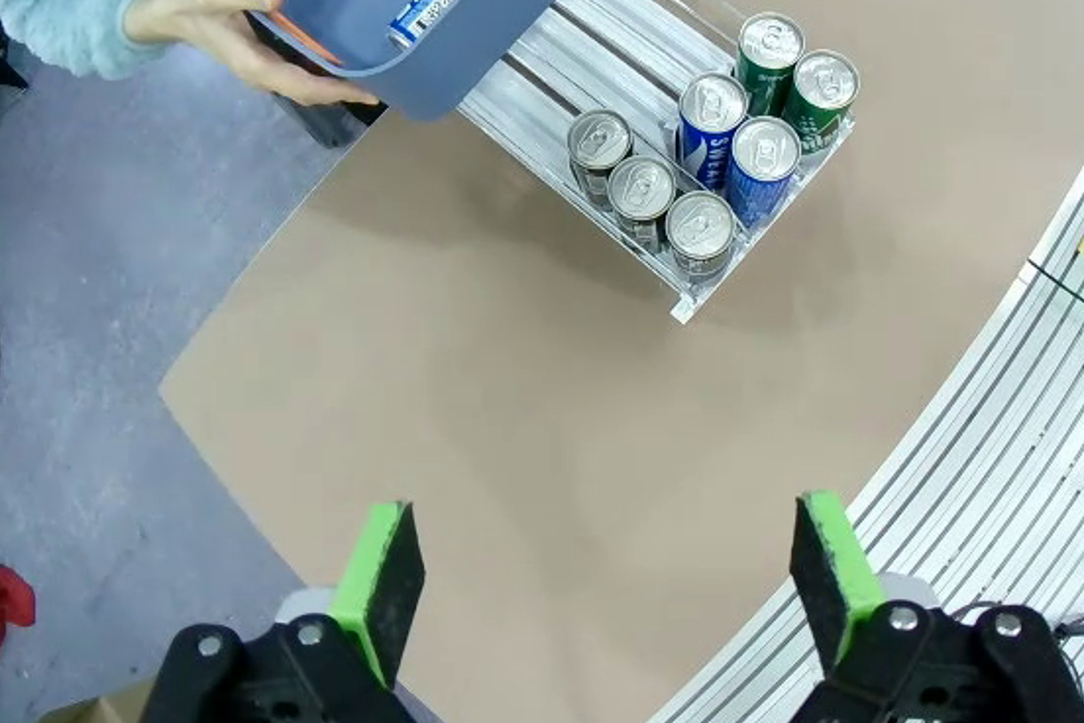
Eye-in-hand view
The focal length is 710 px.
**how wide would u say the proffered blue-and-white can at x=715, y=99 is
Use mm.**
roughly 40 mm

